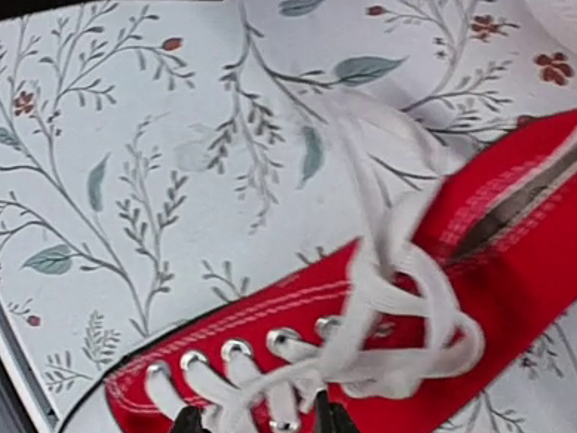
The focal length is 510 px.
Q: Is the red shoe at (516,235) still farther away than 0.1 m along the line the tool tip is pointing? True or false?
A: False.
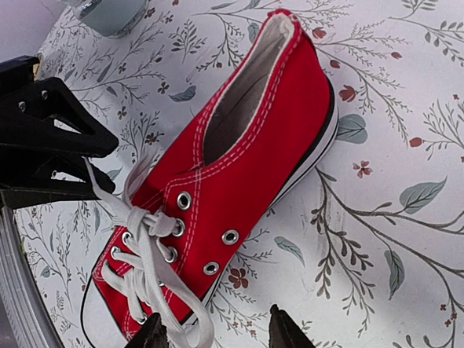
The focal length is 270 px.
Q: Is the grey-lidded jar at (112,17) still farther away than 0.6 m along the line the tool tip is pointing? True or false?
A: False.
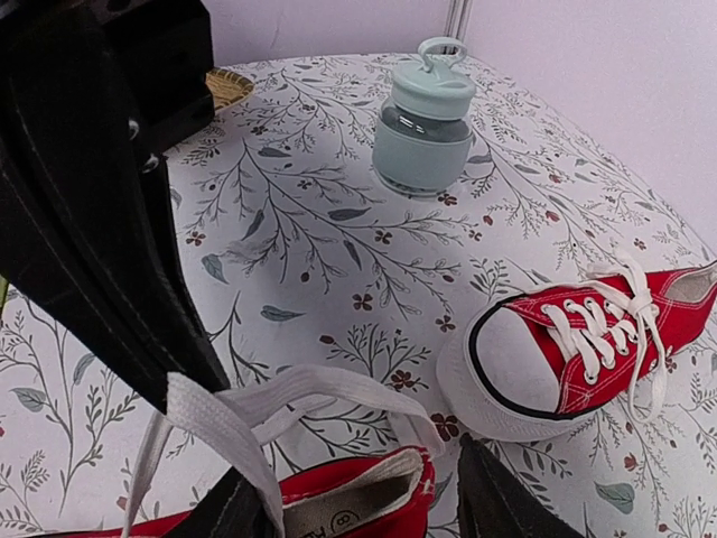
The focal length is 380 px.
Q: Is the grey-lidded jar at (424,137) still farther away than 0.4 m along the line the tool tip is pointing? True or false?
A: False.
